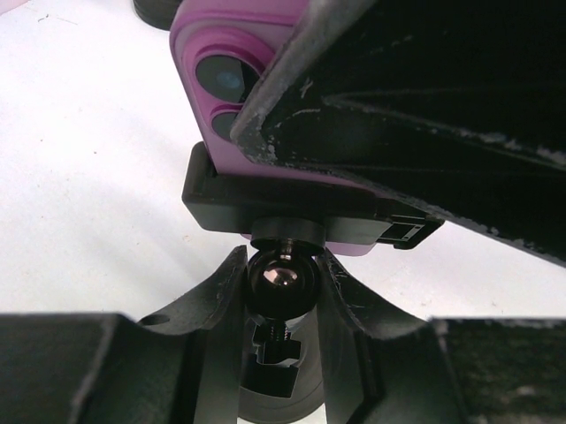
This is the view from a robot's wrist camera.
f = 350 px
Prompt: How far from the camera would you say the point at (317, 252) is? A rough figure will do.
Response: approximately 13 cm

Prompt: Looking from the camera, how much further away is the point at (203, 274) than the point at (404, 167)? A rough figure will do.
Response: approximately 23 cm

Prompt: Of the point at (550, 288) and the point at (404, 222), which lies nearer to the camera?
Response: the point at (404, 222)

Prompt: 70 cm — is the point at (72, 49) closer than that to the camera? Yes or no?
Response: yes

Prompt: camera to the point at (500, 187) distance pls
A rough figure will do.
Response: approximately 6 cm

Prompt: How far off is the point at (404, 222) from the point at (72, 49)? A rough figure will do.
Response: approximately 45 cm

